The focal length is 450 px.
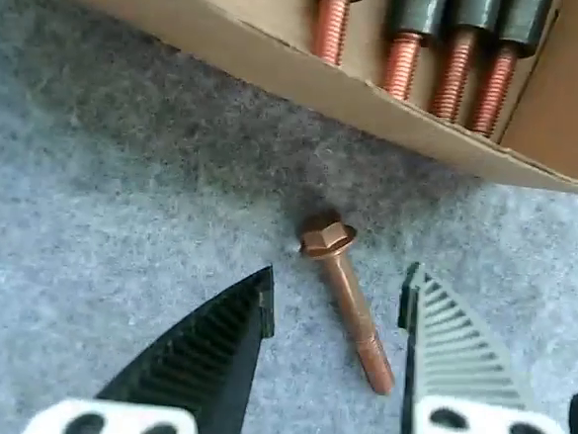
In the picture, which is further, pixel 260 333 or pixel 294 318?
pixel 294 318

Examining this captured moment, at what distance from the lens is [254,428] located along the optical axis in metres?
0.163

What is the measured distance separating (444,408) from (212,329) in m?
0.051

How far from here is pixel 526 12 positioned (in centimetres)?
13.0

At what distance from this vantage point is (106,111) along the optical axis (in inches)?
4.96

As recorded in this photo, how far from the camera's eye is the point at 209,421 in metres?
0.079

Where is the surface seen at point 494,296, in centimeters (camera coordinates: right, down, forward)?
(8.2, 3.1, 18.0)

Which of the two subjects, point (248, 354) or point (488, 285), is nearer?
point (248, 354)

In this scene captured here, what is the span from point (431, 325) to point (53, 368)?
0.367 feet

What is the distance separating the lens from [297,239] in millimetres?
149

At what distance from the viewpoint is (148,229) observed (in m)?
0.136

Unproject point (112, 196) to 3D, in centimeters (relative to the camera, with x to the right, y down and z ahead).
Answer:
(-5.2, -0.6, 13.1)

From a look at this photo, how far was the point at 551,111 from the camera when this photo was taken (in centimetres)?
13.6

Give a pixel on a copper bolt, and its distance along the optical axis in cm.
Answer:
(348,301), 15.0 cm

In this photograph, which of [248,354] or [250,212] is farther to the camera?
[250,212]

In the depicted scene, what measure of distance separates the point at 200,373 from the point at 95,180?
0.224 ft

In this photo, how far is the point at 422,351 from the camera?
9.2 cm

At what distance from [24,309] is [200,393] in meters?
0.077
